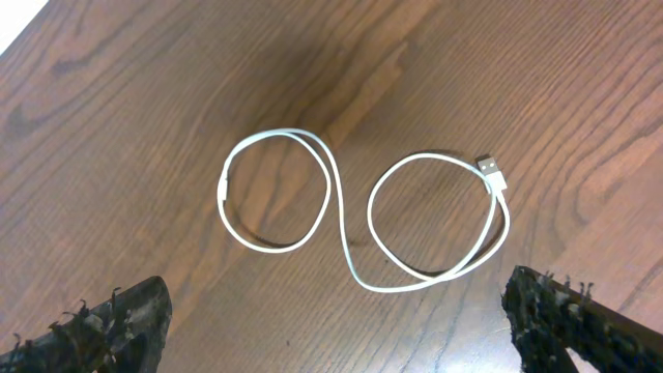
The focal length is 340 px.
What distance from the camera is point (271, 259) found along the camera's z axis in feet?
0.917

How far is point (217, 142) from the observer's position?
11.91 inches

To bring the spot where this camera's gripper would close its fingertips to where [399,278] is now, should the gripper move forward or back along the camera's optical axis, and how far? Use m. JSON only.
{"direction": "forward", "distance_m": 0.165}

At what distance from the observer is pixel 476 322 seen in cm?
24.7

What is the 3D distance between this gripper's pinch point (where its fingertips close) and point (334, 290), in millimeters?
180

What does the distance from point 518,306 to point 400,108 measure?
0.214 meters

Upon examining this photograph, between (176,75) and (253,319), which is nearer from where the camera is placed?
(253,319)

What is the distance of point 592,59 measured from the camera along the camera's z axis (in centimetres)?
25.7

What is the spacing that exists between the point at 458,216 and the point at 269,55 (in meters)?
0.214

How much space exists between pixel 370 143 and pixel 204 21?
203mm

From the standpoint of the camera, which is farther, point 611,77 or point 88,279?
point 88,279

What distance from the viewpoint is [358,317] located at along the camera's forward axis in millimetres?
261

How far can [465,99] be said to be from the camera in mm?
270

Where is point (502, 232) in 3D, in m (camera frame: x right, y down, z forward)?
(0.132, 0.036, 0.252)

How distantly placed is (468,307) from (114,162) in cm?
33.6

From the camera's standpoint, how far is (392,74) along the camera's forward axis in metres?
0.283

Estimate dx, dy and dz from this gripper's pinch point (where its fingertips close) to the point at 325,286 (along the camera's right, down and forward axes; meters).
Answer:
(-0.002, 0.046, 0.174)

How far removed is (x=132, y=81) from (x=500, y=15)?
34.1cm

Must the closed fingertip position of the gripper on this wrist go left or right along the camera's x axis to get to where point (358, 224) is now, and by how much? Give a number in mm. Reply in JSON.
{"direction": "right", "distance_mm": 25}

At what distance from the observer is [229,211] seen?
292 millimetres

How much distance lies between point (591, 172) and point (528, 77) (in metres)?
0.086

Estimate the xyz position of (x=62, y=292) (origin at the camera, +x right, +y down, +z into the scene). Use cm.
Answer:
(-24.7, 10.0, 30.9)

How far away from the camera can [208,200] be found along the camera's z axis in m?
0.296

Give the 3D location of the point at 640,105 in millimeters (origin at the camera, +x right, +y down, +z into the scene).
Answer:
(232, -59, 247)
